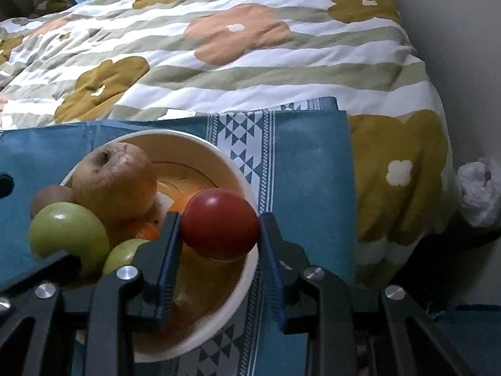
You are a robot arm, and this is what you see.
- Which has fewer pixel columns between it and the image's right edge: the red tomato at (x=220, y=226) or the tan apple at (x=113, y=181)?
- The red tomato.
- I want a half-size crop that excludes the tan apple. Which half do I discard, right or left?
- Left.
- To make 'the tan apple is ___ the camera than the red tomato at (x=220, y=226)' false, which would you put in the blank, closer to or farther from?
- Closer to.
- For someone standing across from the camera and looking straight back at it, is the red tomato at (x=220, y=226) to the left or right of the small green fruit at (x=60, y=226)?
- Left.
